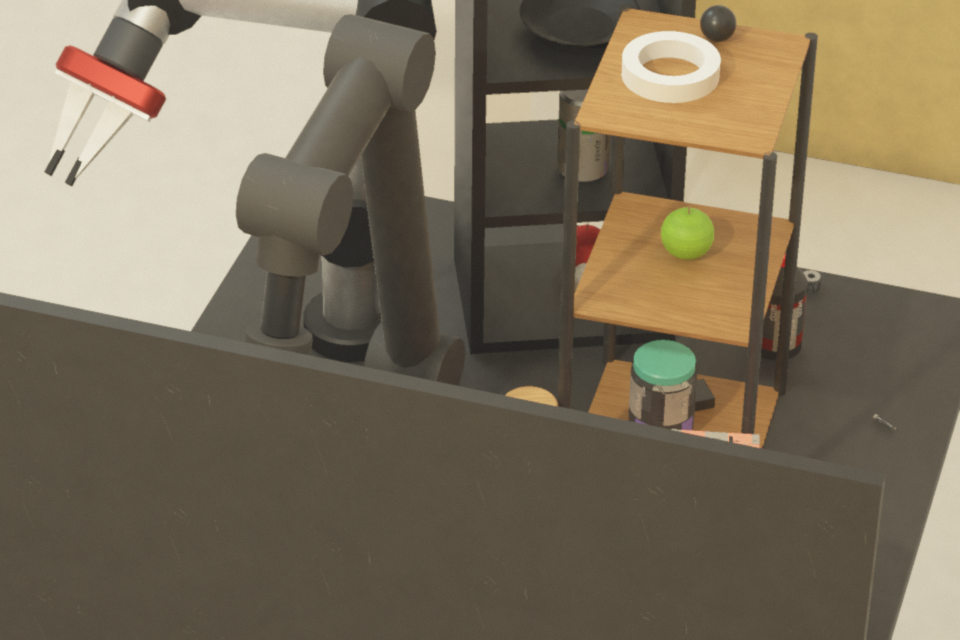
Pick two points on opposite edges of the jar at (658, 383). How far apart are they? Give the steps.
True size ≈ 8.1 cm
Endpoints: (630, 382), (695, 386)
Size in pixels = √((695 − 630)² + (386 − 382)²) = 65 px
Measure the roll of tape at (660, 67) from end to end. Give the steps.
True size ≈ 11.0 cm
Endpoints: (622, 67), (719, 67)
Size in pixels = 719 − 622 = 97 px
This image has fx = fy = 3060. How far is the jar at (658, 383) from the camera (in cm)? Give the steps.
Distance = focal length × true size / size in pixels = 3060 × 8.1 / 65 = 381.3 cm
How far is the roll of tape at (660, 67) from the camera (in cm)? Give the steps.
Distance = focal length × true size / size in pixels = 3060 × 11.0 / 97 = 347.0 cm
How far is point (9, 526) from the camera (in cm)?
343.1
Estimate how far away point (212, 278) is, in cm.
549.6
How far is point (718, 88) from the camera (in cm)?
348.9
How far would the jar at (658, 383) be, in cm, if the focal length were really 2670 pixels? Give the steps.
Distance = focal length × true size / size in pixels = 2670 × 8.1 / 65 = 332.7 cm
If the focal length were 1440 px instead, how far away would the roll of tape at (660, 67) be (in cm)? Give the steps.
Distance = focal length × true size / size in pixels = 1440 × 11.0 / 97 = 163.3 cm
